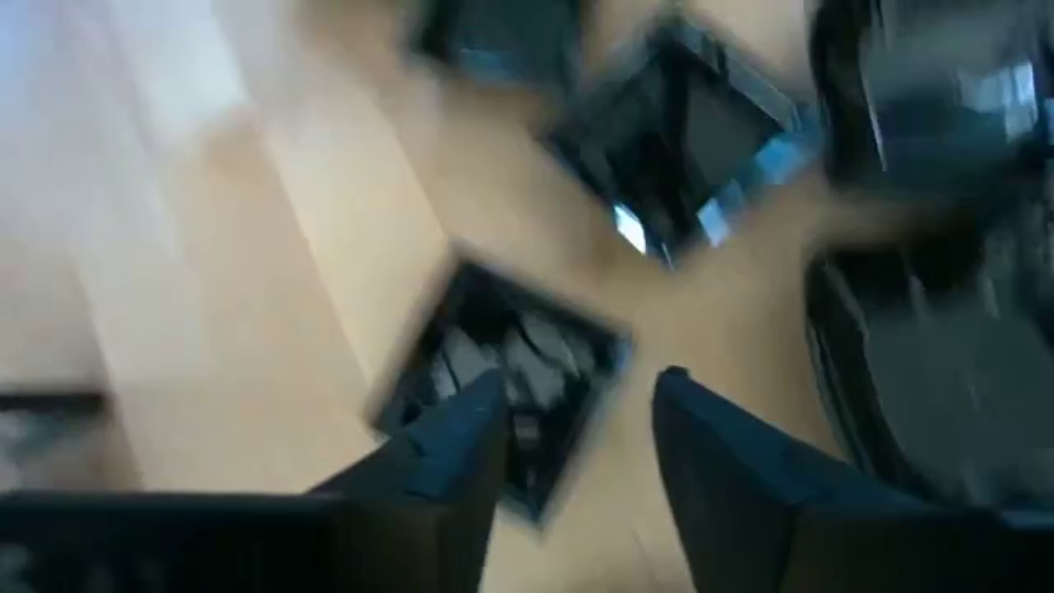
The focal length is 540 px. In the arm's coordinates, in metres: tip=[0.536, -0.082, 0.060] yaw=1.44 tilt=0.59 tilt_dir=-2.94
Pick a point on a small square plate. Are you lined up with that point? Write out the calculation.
Small square plate: at (539, 366)
Spot straight below the gripper: (603, 401)
Gap right in the picture ~ -0.017 m
Gap up in the picture ~ 0.010 m
Picture right, in the arm's axes = (cos(yaw), sin(yaw)) = (cos(1.44), sin(1.44)) = (0.130, 0.991)
Picture up, in the arm's axes = (-sin(yaw), cos(yaw)) = (-0.991, 0.130)
Move = gap right * picture right + gap up * picture up = -0.017 * (0.130, 0.991) + 0.010 * (-0.991, 0.130) = (-0.012, -0.016) m
New position = tip + move = (0.536, -0.082) + (-0.012, -0.016) = (0.524, -0.098) m
Length of the move = sqrt((-0.012)**2 + (-0.016)**2) = 0.02000 m
Lined up (within 0.02 m)? 0.02000 >= 0.02, so no
